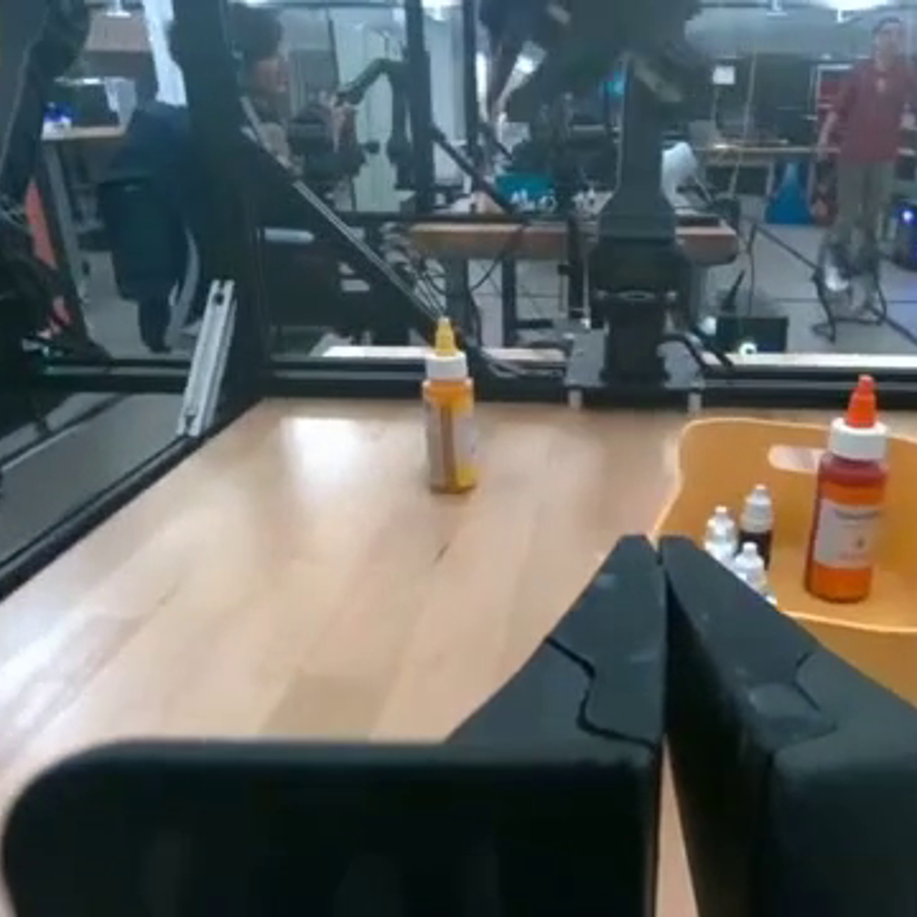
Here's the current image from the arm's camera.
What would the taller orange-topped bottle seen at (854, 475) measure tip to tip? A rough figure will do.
118 mm

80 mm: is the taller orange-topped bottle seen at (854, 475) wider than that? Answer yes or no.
no

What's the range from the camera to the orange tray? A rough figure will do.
283 mm

